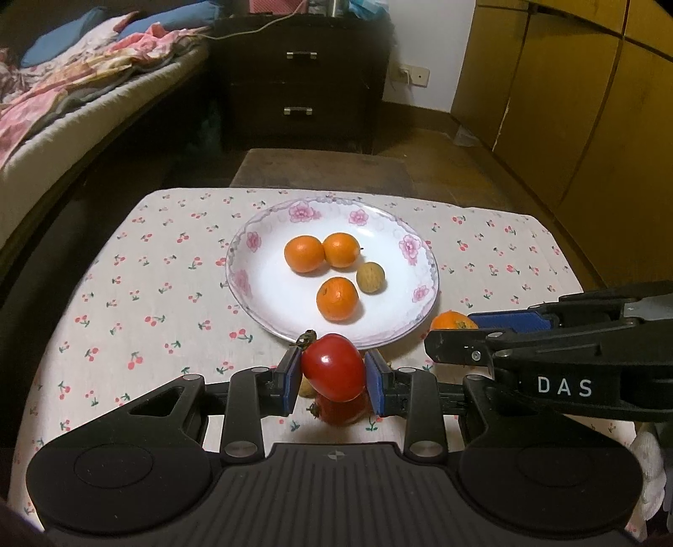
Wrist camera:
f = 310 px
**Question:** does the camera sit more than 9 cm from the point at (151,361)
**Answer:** yes

